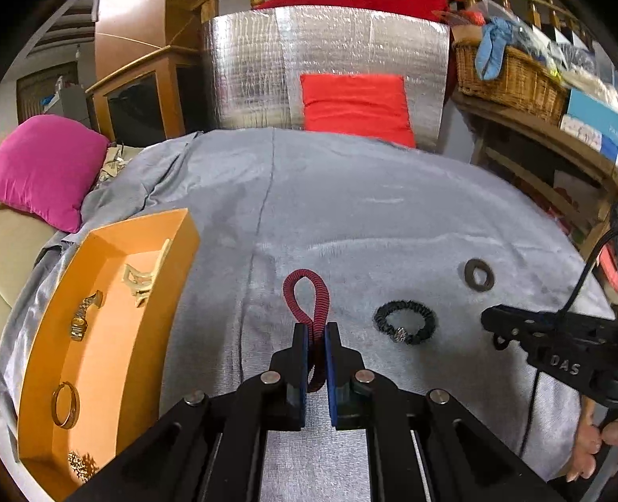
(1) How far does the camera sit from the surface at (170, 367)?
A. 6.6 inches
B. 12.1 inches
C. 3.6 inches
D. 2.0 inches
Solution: A. 6.6 inches
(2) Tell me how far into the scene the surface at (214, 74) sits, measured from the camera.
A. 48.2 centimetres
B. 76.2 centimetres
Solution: B. 76.2 centimetres
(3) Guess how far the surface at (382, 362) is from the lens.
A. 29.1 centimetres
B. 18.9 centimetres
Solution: B. 18.9 centimetres
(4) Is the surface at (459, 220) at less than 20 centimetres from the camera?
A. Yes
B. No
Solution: B. No
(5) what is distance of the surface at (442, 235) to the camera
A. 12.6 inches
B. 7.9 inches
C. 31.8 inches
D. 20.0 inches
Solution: A. 12.6 inches
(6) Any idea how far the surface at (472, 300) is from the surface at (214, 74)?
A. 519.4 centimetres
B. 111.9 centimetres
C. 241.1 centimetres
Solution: B. 111.9 centimetres
